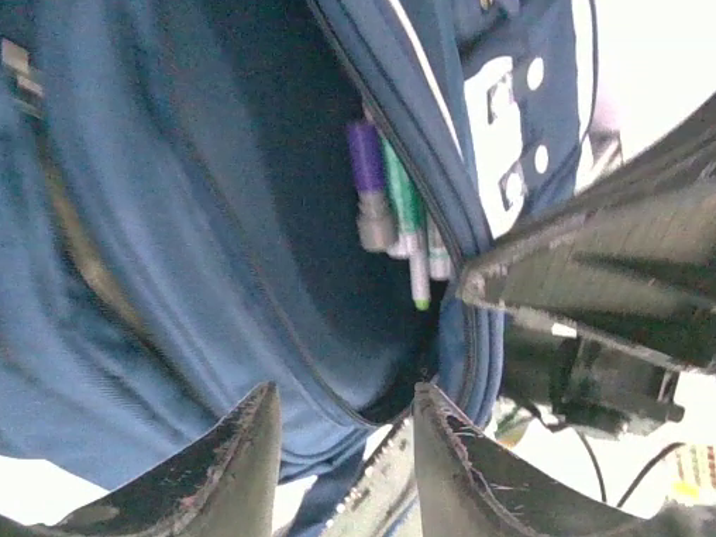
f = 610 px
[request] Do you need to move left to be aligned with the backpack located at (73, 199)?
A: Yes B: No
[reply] A
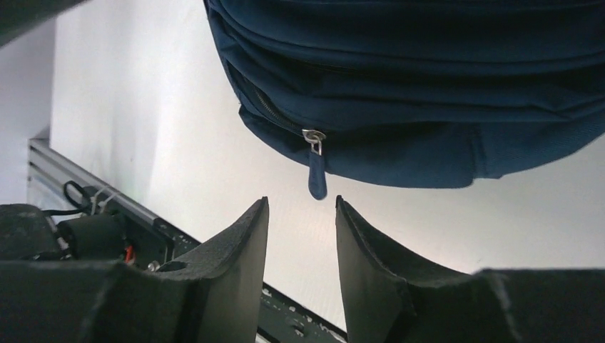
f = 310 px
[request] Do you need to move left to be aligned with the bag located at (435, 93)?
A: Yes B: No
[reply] B
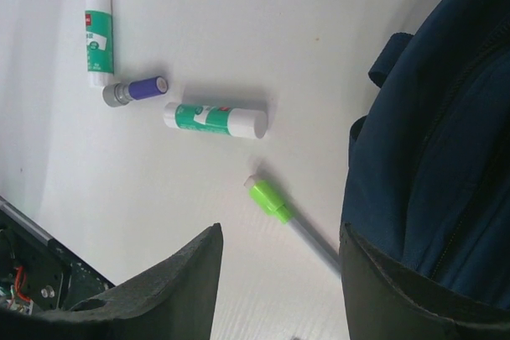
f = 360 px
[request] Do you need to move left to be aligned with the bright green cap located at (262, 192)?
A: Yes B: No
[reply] A
